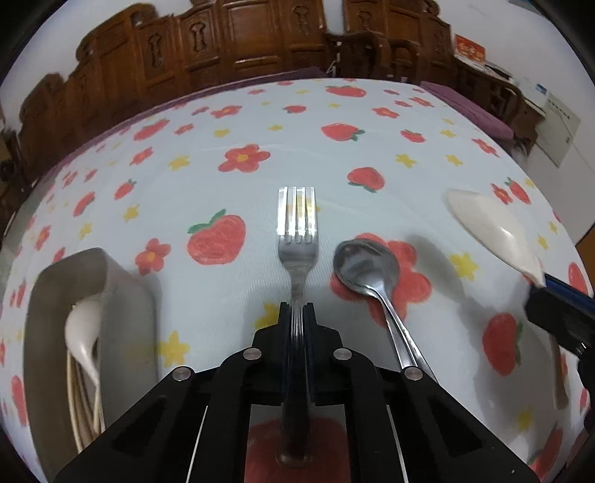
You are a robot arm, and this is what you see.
How far is the surface at (x=480, y=174) from me, looking through this camera in mm? Number only.
210
What's the as-the-crow-flies distance from the surface at (x=369, y=196) to the surface at (x=368, y=336) in mm? Number only.
118
What's the distance to the surface at (x=494, y=261) from the camera position in mm? Number only.
145
Depth reading at the surface at (x=196, y=341) in mm? Number only.
127
The surface at (x=368, y=336) or the surface at (x=378, y=143): which one is farther away from the camera?
surface at (x=378, y=143)
Which lies at a shorter distance from the camera: the surface at (x=214, y=155) or the surface at (x=369, y=196)?
surface at (x=369, y=196)
